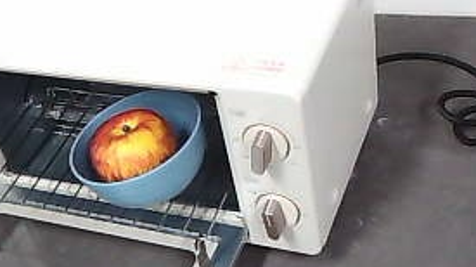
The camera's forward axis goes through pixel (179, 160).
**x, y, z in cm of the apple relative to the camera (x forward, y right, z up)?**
63.7, -3.8, 1.6

